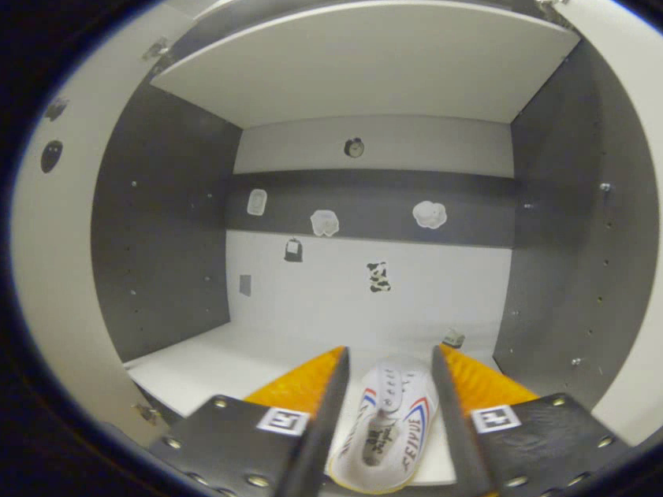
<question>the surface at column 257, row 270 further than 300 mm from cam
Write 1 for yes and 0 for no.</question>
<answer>1</answer>
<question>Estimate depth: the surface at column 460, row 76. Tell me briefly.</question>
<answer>Roughly 206 mm from the viewpoint.</answer>
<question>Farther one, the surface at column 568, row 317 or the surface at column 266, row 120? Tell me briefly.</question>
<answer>Farther: the surface at column 266, row 120</answer>
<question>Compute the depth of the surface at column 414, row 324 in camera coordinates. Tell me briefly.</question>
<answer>About 372 mm from the camera.</answer>
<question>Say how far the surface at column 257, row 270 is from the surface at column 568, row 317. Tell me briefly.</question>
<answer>About 466 mm apart.</answer>
